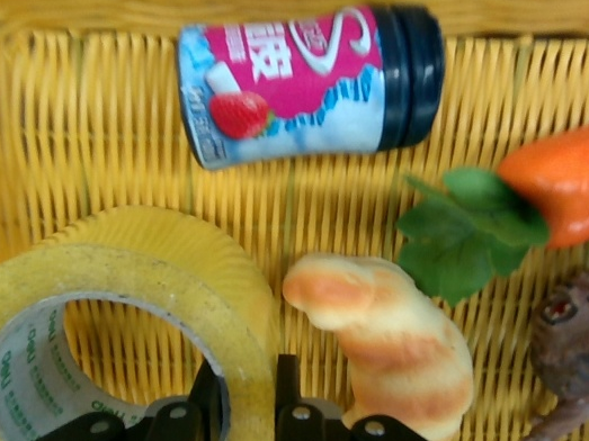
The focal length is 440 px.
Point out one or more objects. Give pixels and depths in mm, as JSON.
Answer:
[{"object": "tape", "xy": [105, 340], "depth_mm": 202}]

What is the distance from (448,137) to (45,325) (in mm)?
178

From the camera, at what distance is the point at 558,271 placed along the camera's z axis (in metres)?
0.192

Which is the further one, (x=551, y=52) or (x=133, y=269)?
(x=551, y=52)

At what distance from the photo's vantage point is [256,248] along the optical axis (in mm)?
192

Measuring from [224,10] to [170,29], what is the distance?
24mm

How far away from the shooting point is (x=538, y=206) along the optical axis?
157 millimetres

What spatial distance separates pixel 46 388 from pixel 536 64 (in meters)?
0.234

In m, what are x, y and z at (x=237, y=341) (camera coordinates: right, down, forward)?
(-0.017, 0.037, 0.131)

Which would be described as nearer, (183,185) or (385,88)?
(385,88)

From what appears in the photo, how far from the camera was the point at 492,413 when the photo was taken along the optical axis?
208mm

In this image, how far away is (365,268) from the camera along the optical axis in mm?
176

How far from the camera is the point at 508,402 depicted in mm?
208

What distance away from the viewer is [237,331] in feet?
0.427

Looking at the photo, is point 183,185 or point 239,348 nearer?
point 239,348

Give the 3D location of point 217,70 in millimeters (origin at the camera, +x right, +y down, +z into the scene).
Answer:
(-23, -45, 129)

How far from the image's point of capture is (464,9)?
0.513 feet

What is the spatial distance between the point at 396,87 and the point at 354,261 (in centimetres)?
7.5
